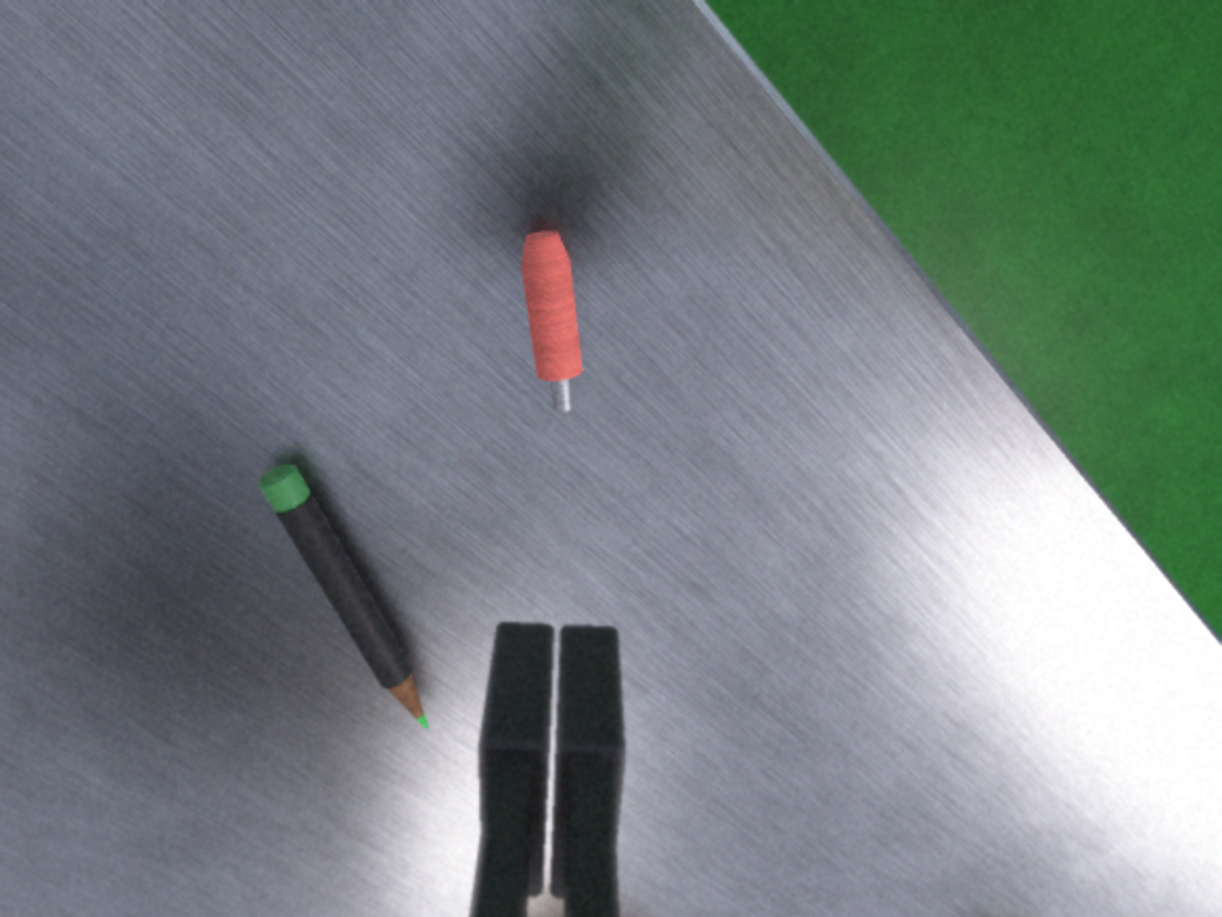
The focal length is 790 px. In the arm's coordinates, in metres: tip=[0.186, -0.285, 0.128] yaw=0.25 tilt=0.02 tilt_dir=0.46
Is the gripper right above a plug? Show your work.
Plug: pixel (551, 315)
Going straight down, the gripper lands at: (557, 356)
Gap right in the picture ≈ -0.002 m
Gap up in the picture ≈ 0.011 m
Picture right, in the arm's axes = (cos(yaw), sin(yaw)) = (cos(0.25), sin(0.25)) = (0.969, 0.247)
Picture up, in the arm's axes = (-sin(yaw), cos(yaw)) = (-0.247, 0.969)
Move = gap right × picture right + gap up × picture up = -0.002 × (0.969, 0.247) + 0.011 × (-0.247, 0.969) = (-0.005, 0.010) m
New position = tip + move = (0.186, -0.285) + (-0.005, 0.010) = (0.181, -0.275) m
Distance to move = √((-0.005)² + 0.010²) = 0.011 m
Lined up (within 0.02 m)? 0.011 < 0.02, so yes
